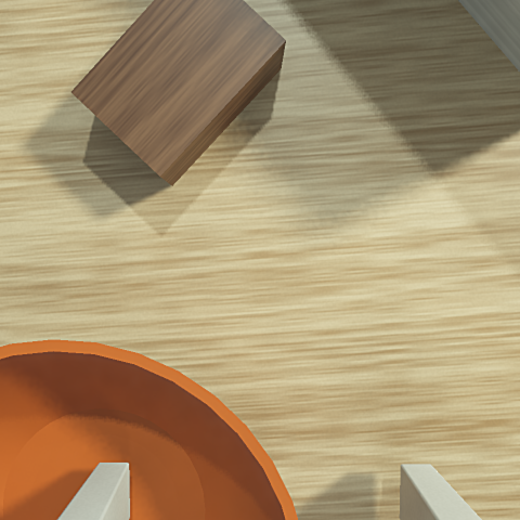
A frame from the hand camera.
Robot self-check: advance 0.03 m in gripper direction; still short of the spot at pixel (497, 441)? Return a boolean. false
Which way and how far, horizontally and vertically, to line the fingers up with the block? [meters] Use a full sentence. In the plane at right angles to the fingers, the tool must move to align with the block by 0.024 m to the left and 0.122 m up.
How big is the sideways gap from the hand to the spot at pixel (497, 441), and which way? [meters] Use a full sentence. To line the gripper up with the spot at pixel (497, 441), it needs to move 0.077 m to the right.
For the gripper to line up with the spot at pixel (497, 441), what vertical move in the gripper's frame is needed? [meters] Use a full sentence. In the tool frame, the up-or-down offset from the tool line to the spot at pixel (497, 441) is 0.010 m up.
Estimate how far the spot at pixel (218, 491) sits to the left or right of the gripper tips. [meters] Use a full sentence. The lateral shift required before the jaws line up with the spot at pixel (218, 491) is 0.014 m to the left.
Find the depth of the block. [meters] Use a full sentence. The distance from the camera to the block is 0.139 m.
